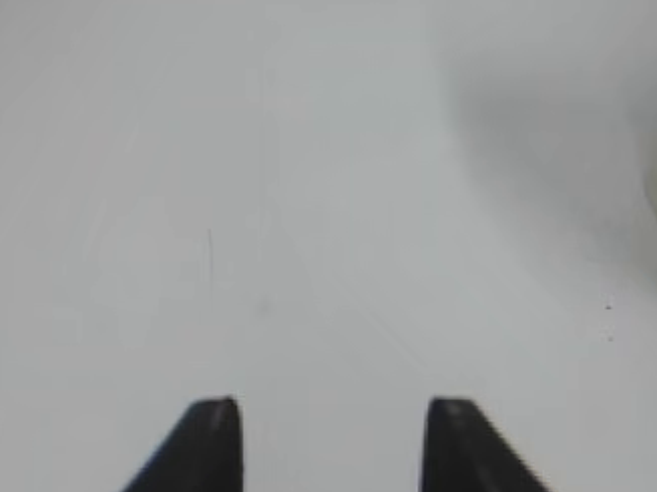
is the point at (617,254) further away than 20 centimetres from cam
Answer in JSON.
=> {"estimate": true}
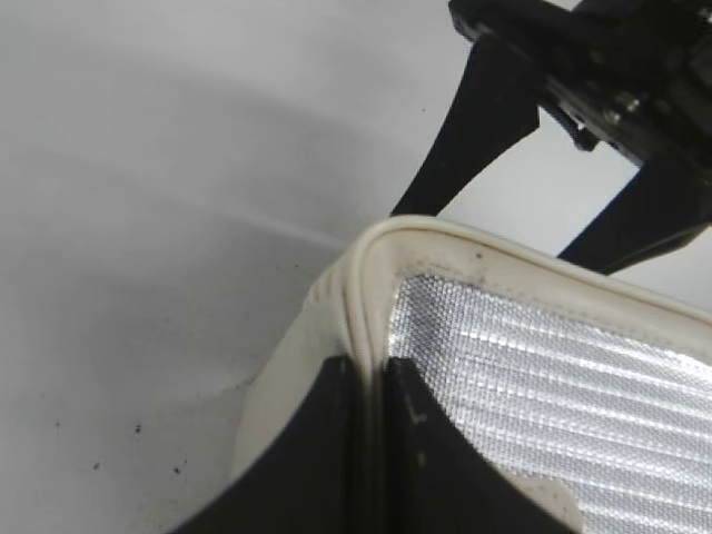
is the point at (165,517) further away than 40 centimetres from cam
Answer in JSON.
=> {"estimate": false}
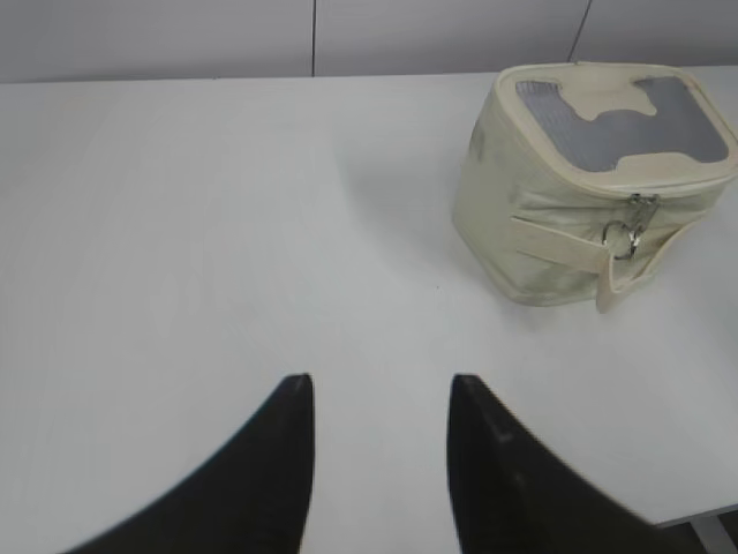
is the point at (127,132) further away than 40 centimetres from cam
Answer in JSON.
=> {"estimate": true}
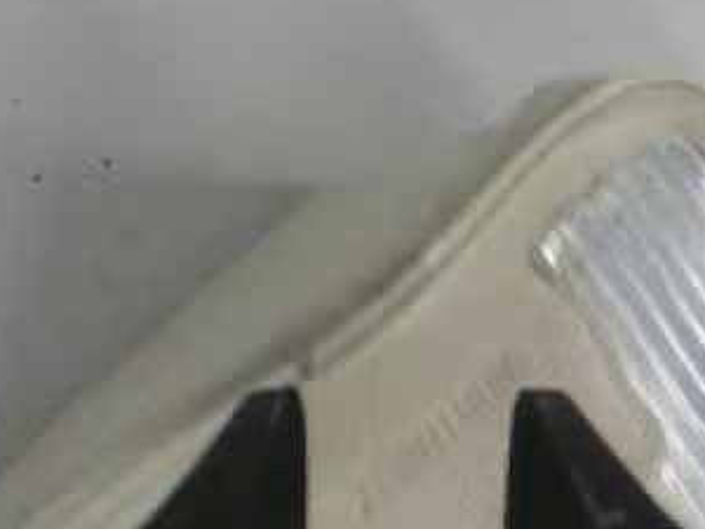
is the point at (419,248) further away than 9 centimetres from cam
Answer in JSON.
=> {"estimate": true}
